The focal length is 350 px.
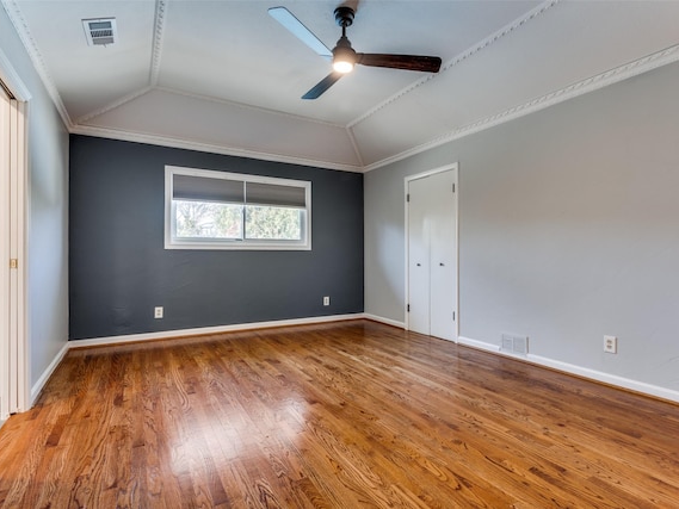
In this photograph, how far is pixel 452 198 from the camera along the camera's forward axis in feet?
13.1

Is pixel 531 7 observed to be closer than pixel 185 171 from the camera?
Yes

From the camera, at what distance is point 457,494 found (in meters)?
1.45

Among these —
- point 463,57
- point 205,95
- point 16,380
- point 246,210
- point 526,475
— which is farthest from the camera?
point 246,210

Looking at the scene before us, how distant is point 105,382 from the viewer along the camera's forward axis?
2.84 metres

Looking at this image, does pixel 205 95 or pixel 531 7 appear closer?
pixel 531 7

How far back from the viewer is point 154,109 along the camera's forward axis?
12.7 feet

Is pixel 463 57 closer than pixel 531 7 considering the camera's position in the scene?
No

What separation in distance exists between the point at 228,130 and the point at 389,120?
1.94 m

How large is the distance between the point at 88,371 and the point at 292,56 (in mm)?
3193

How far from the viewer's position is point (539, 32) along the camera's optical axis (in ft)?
8.26

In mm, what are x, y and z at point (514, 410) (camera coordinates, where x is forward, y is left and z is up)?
(2230, -1129, -1004)

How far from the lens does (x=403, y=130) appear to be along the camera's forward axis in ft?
14.0

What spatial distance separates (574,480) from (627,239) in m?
1.87

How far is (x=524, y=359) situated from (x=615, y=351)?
755mm

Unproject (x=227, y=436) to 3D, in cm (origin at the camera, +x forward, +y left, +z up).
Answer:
(197, 61, -100)

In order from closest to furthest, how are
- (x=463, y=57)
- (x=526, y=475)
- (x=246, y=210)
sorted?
(x=526, y=475)
(x=463, y=57)
(x=246, y=210)

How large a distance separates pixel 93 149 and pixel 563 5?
4.48 meters

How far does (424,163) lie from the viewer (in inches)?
173

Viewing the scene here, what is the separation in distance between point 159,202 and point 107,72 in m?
1.50

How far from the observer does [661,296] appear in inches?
93.1

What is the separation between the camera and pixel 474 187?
12.2 ft

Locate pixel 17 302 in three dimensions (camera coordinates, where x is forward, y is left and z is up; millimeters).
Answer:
(2299, 1999, -298)
